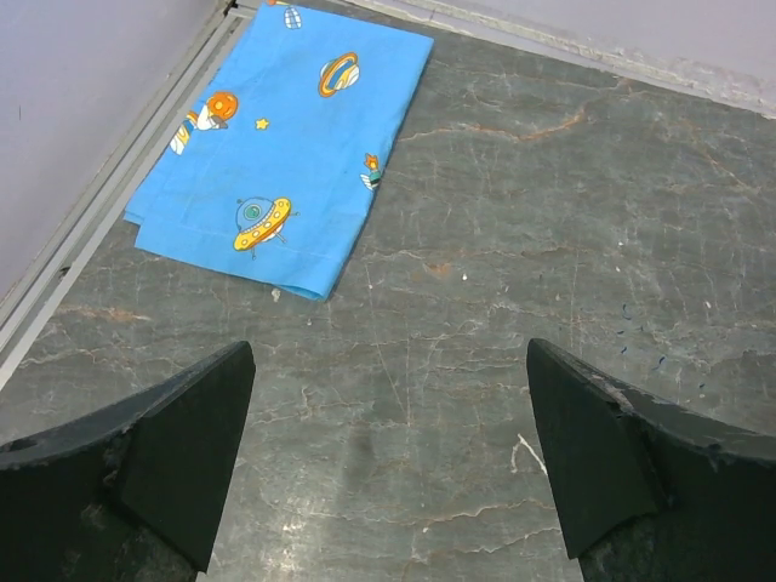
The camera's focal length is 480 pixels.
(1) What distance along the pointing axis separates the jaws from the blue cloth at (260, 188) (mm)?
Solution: approximately 228 mm
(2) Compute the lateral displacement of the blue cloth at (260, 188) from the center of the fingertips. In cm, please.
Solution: left: 10.5 cm
